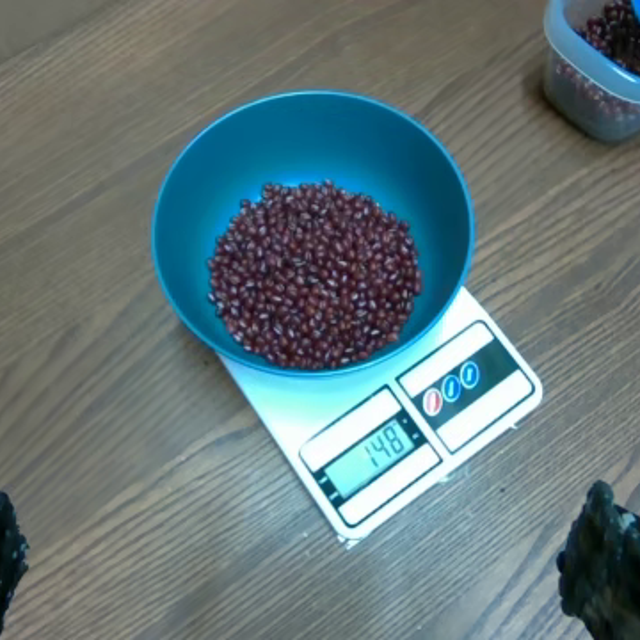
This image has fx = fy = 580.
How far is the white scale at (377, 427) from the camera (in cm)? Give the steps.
Physical size ≈ 15.3 cm
Opposite edges: (284, 453), (488, 313)
Size in pixels = √((488 − 284)² + (453 − 313)²) = 247 px
Distance from the camera = focal length × physical size ÷ size in pixels = 580 × 15.3 ÷ 247 = 35.9 cm
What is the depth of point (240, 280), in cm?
34.4
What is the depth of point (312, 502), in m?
0.348
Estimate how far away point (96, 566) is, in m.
0.341
